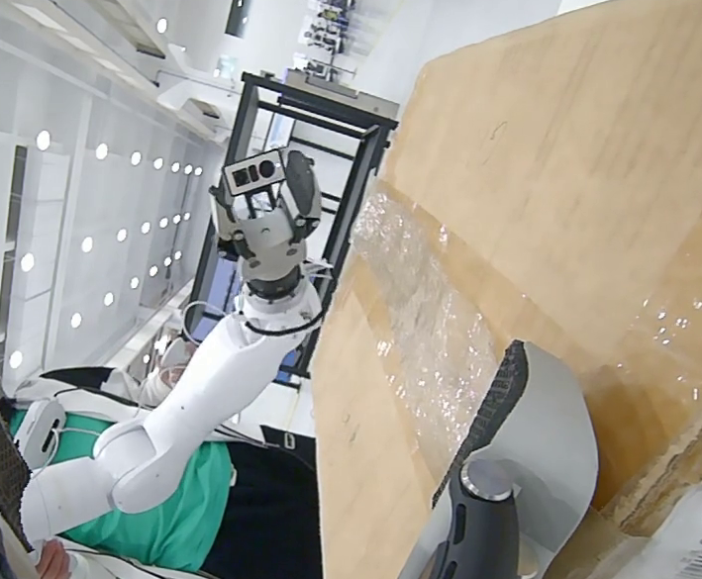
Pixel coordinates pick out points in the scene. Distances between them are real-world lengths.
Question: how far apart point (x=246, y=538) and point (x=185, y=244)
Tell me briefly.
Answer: Straight-line distance, point (x=246, y=538) to point (x=185, y=244): 582.1 centimeters.

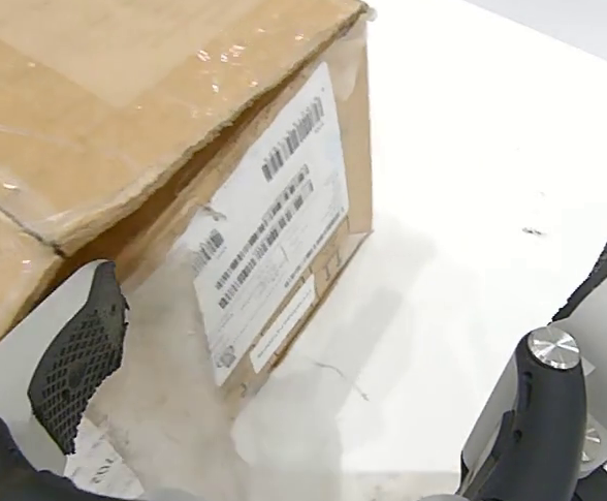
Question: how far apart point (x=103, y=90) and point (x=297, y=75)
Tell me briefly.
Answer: Straight-line distance, point (x=103, y=90) to point (x=297, y=75): 5.8 centimeters.

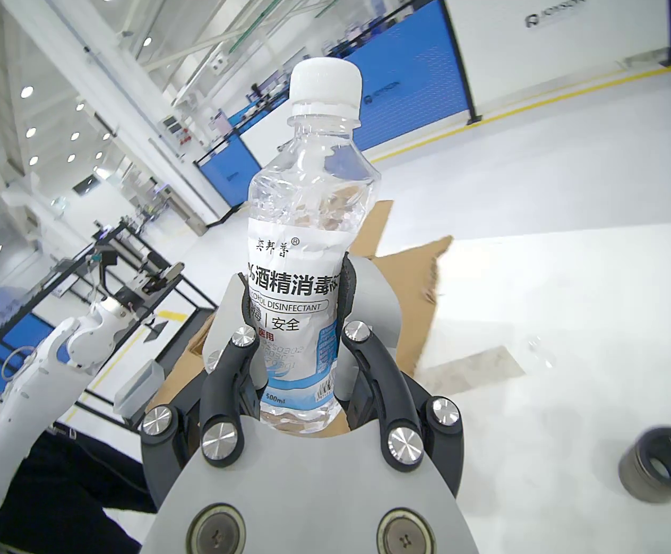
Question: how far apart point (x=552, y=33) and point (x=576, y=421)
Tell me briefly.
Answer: Straight-line distance, point (x=552, y=33) to point (x=576, y=421): 291.7 centimeters.

